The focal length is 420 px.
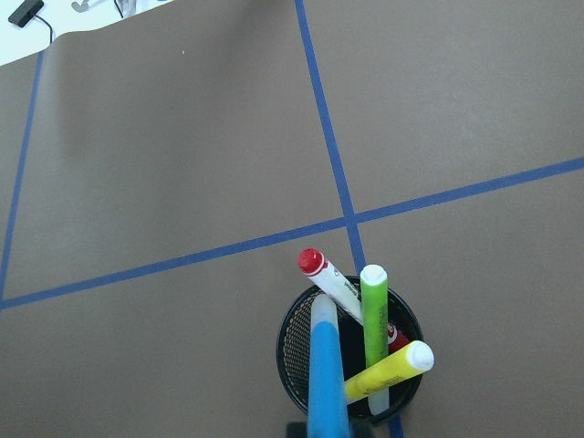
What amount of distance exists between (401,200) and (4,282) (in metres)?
0.446

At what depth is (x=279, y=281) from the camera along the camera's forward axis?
0.387 m

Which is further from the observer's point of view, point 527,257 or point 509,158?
point 509,158

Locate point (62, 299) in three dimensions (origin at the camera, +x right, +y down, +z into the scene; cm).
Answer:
(-24.3, 8.7, 44.5)

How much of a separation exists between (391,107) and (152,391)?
0.355m

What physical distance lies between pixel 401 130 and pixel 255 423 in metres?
0.298

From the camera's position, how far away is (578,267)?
325mm

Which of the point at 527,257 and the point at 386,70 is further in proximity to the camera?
the point at 386,70

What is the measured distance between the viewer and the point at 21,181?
0.536 metres

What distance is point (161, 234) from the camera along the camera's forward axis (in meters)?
0.445

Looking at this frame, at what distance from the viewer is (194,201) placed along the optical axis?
450 mm

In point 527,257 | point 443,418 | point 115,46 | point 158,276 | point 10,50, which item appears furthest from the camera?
point 10,50

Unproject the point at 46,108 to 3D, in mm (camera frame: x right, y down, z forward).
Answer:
(-341, -152, 582)

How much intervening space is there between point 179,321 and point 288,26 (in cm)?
37.0

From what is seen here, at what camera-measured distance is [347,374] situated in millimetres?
330

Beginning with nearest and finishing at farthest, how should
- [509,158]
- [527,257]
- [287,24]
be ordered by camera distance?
[527,257] → [509,158] → [287,24]

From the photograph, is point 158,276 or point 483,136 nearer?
point 483,136

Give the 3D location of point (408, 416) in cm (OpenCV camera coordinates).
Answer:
(8.7, 15.0, 31.7)

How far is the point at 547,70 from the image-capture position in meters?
0.401

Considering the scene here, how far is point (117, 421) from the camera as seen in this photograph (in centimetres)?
37.6

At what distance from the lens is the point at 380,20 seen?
48.1 cm

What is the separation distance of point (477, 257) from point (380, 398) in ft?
0.484

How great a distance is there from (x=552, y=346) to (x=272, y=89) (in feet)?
1.205
